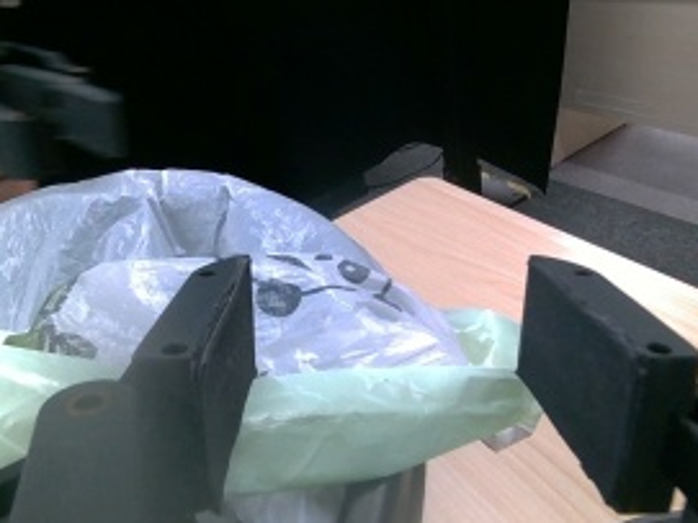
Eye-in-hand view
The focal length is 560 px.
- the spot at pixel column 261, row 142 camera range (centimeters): 157
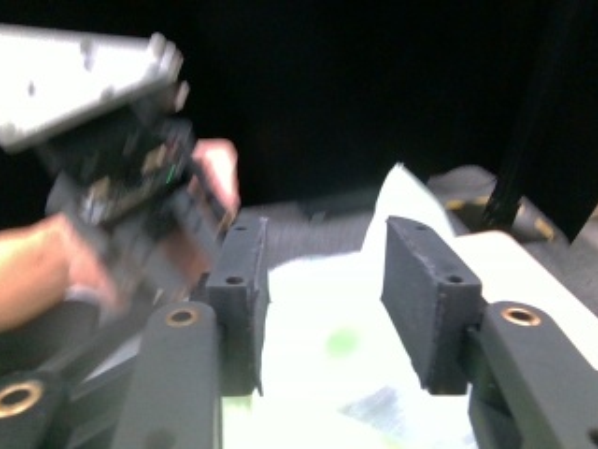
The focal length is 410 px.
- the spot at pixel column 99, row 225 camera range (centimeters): 16
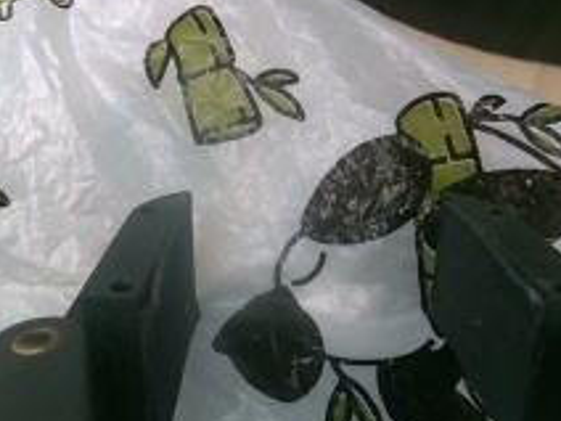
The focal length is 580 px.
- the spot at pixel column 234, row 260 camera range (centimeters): 11
